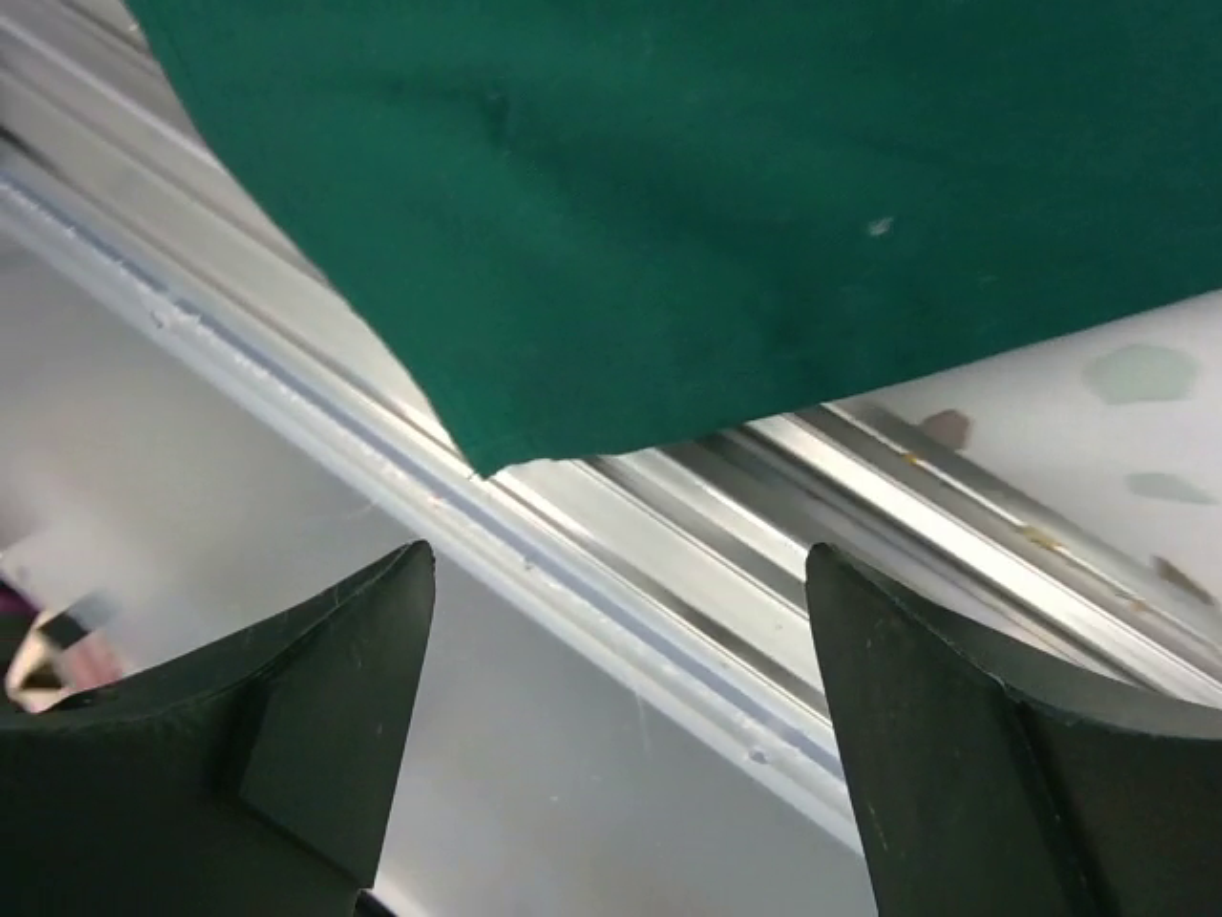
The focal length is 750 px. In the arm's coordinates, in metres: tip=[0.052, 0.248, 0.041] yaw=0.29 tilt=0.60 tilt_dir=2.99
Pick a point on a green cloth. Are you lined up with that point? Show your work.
Green cloth: pixel (631, 224)
Where the gripper would land, going straight down: (694, 479)
Offset right in the image ≈ -0.015 m
Offset up in the image ≈ 0.057 m
Image right, in the arm's axes = (cos(yaw), sin(yaw)) = (cos(0.29), sin(0.29)) = (0.958, 0.286)
Image up, in the arm's axes = (-sin(yaw), cos(yaw)) = (-0.286, 0.958)
Move = offset right * image right + offset up * image up = -0.015 * (0.958, 0.286) + 0.057 * (-0.286, 0.958) = (-0.031, 0.050) m
New position = tip + move = (0.052, 0.248) + (-0.031, 0.050) = (0.021, 0.298) m
Distance to move = sqrt((-0.031)^2 + 0.050^2) = 0.059 m
Lined up (within 0.02 m)? 0.059 >= 0.02, so no
